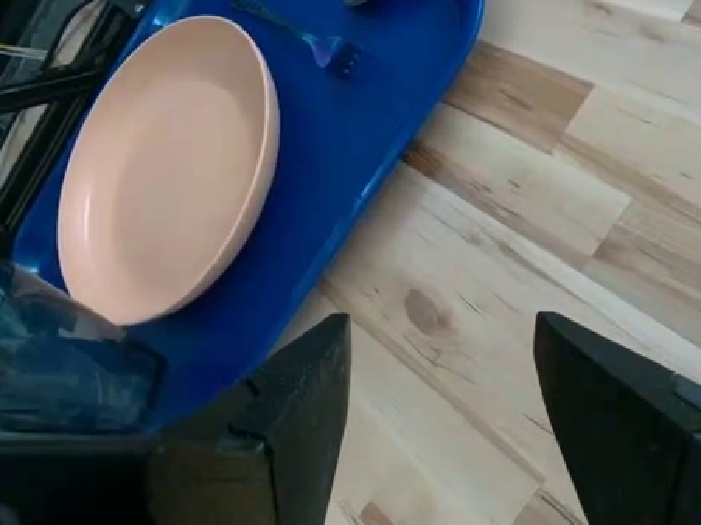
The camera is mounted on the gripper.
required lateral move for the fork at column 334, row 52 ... left
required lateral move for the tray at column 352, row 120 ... left
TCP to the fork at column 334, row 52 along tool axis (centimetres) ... 29.0
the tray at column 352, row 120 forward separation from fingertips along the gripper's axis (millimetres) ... 258
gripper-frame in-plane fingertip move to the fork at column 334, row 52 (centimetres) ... 6.0 to the left, 6.0 up
